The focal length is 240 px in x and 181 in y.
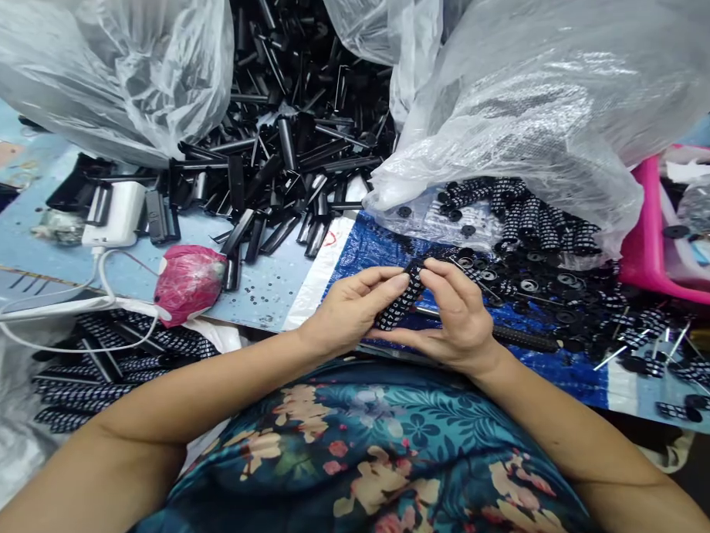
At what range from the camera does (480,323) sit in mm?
210

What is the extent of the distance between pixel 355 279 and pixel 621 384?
16.17 inches

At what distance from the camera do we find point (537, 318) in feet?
1.13

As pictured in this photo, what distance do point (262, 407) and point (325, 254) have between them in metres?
0.25

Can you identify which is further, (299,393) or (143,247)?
(143,247)

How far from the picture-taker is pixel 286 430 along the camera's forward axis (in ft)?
0.69

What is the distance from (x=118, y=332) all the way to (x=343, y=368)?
39.4 cm

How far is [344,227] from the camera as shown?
1.251 ft

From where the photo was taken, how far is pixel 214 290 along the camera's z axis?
1.125 ft

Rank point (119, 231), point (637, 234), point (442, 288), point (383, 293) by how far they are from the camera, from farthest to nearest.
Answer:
1. point (119, 231)
2. point (637, 234)
3. point (383, 293)
4. point (442, 288)

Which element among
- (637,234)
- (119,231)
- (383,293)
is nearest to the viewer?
(383,293)

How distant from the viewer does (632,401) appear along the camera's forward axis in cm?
31.2

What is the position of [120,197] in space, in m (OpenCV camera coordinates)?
(-0.381, -0.150, 0.400)

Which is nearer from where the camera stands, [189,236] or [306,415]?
[306,415]

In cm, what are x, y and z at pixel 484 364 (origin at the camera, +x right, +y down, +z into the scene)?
(12.7, 12.6, 23.3)

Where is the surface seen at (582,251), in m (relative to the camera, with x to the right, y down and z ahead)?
(0.338, -0.029, 0.347)

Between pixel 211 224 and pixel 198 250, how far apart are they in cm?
8.9

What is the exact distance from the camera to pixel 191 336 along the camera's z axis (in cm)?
43.5

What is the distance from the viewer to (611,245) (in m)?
0.29

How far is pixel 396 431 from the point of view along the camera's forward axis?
217 millimetres

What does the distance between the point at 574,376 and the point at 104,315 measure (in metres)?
0.72

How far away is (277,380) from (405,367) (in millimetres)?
174

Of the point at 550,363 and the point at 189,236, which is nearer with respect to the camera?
the point at 550,363
